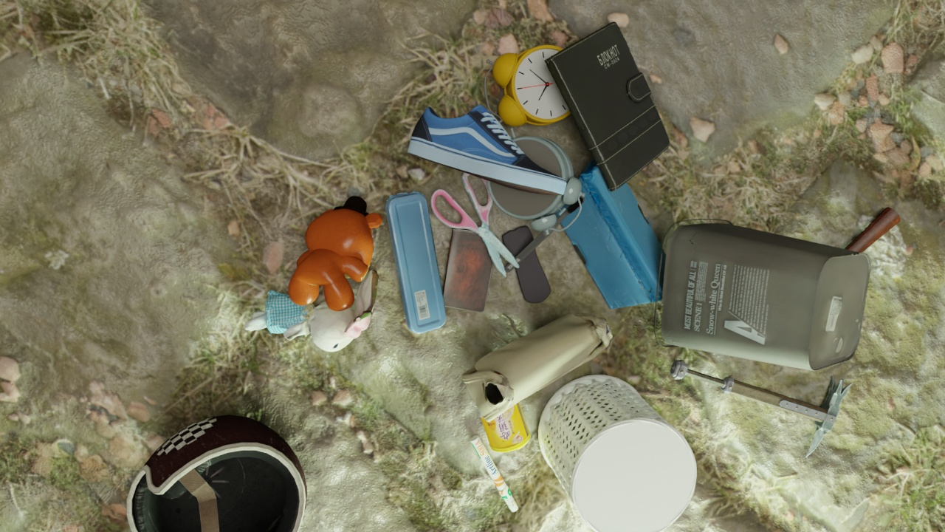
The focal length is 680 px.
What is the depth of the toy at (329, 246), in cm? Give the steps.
Edges: (363, 199), (329, 308)
Actual size parallel to the image plane ≈ 16.1 cm
Apparent size = √((363 − 329)² + (308 − 199)²) = 114 px
Distance from the camera = focal length × actual size ÷ apparent size = 680 × 16.1 ÷ 114 = 96.0 cm
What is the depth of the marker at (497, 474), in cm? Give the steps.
Edges: (473, 437), (515, 512)
Actual size parallel to the image plane ≈ 14.0 cm
Apparent size = √((515 − 473)² + (512 − 437)²) = 86 px
Distance from the camera = focal length × actual size ÷ apparent size = 680 × 14.0 ÷ 86 = 110.7 cm
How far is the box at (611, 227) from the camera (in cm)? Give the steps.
Edges: (580, 174), (653, 302)
Actual size parallel to the image plane ≈ 22.9 cm
Apparent size = √((653 − 580)² + (302 − 174)²) = 147 px
Distance from the camera = focal length × actual size ÷ apparent size = 680 × 22.9 ÷ 147 = 105.9 cm
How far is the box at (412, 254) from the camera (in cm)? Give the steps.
Edges: (403, 192), (428, 332)
Actual size parallel to the image plane ≈ 21.3 cm
Apparent size = √((428 − 403)² + (332 − 192)²) = 142 px
Distance from the camera = focal length × actual size ÷ apparent size = 680 × 21.3 ÷ 142 = 102.0 cm
